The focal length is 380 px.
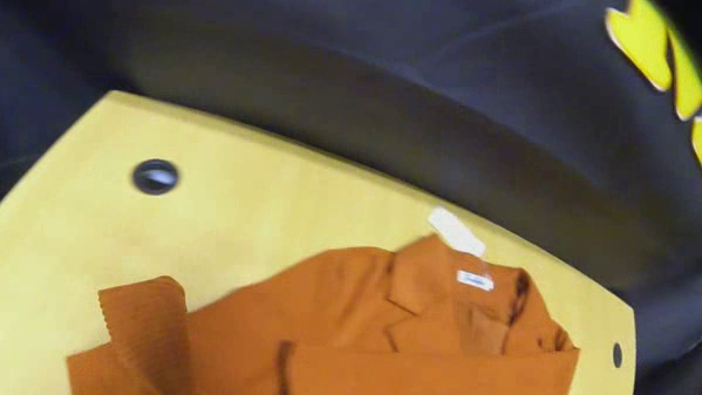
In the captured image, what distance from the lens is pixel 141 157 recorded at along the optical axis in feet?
1.206

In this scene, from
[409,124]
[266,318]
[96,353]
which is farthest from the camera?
[409,124]

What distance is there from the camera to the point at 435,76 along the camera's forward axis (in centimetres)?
32.9

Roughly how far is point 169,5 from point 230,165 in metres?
0.210

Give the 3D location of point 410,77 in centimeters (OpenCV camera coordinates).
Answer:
(6.5, -12.5, 33.7)

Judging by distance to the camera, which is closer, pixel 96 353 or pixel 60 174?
pixel 96 353

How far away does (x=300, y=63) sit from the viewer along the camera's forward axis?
348 mm

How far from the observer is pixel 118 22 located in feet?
1.016

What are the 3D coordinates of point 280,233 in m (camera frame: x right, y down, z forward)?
(-0.069, 0.040, 0.362)

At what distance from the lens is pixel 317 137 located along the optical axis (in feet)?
1.484

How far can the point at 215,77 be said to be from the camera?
38.5cm

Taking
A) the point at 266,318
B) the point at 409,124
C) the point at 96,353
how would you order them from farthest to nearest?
the point at 409,124
the point at 266,318
the point at 96,353

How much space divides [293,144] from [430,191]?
188mm

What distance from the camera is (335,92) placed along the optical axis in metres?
0.376

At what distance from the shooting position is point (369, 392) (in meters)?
0.272

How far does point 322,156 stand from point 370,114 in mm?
100

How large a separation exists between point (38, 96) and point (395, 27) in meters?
0.466

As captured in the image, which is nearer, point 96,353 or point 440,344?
point 96,353

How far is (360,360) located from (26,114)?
559 mm

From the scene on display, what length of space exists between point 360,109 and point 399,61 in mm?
86

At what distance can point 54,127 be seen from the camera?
423 millimetres

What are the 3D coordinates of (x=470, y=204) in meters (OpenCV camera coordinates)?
(0.163, 0.005, 0.489)
